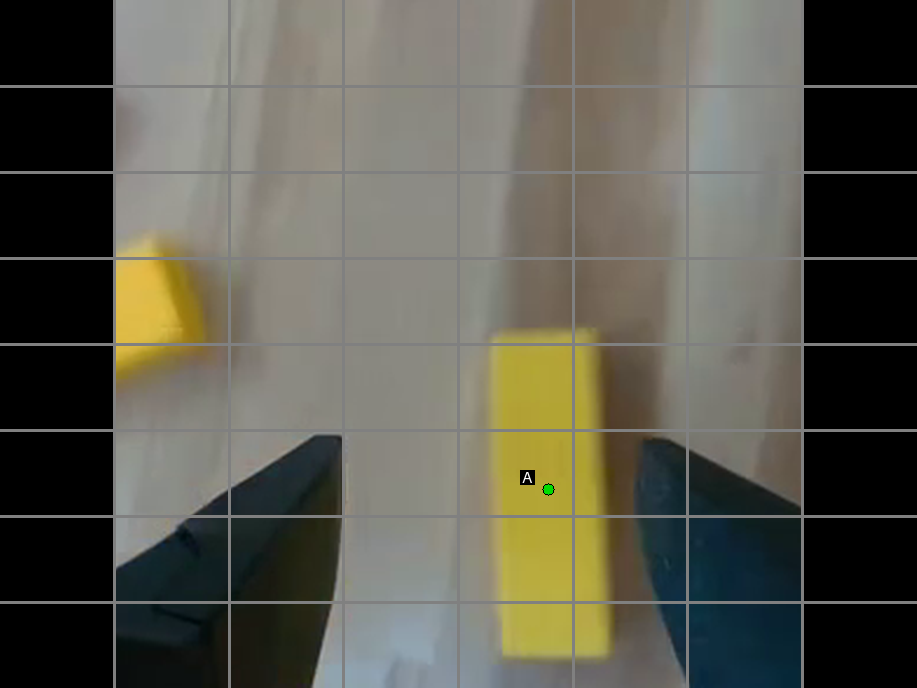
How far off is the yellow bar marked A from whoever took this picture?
6.6 inches

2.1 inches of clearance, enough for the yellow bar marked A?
yes

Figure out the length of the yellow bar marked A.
2.9 inches

